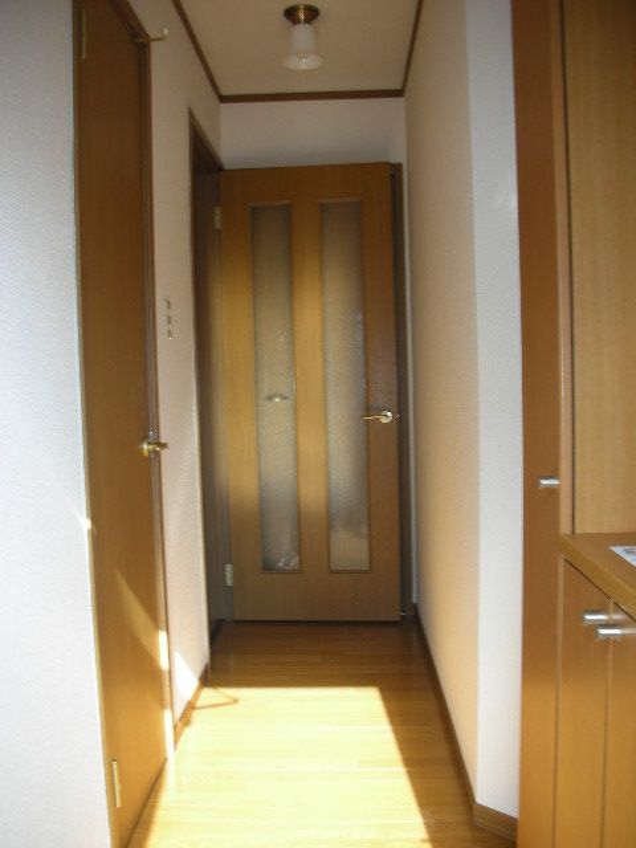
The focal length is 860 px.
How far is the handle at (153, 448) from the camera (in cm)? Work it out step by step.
Edges: (139, 447), (168, 447)
Actual span ≈ 7.5 cm
Apparent span = 168 - 139 = 29 px
Depth = focal length · actual span / apparent span = 860 · 7.5 / 29 = 222.4 cm
